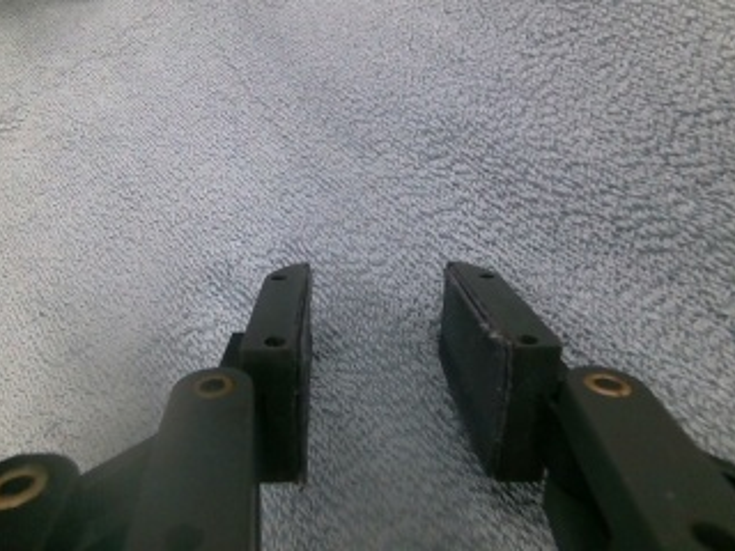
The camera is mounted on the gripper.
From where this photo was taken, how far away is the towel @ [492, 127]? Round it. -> 16 cm.
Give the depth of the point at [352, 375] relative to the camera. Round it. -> 14 cm.
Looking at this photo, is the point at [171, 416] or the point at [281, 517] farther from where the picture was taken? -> The point at [281, 517].
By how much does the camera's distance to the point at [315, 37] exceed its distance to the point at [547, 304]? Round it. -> 6 cm.
